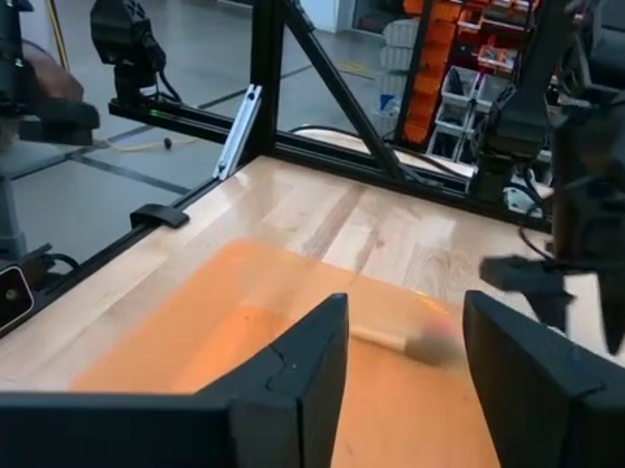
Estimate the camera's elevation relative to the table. 0.283 metres
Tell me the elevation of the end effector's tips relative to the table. 0.211 metres
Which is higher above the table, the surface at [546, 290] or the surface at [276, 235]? The surface at [546, 290]
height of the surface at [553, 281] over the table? 0.097 metres
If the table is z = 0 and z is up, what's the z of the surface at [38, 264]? 0.031 metres
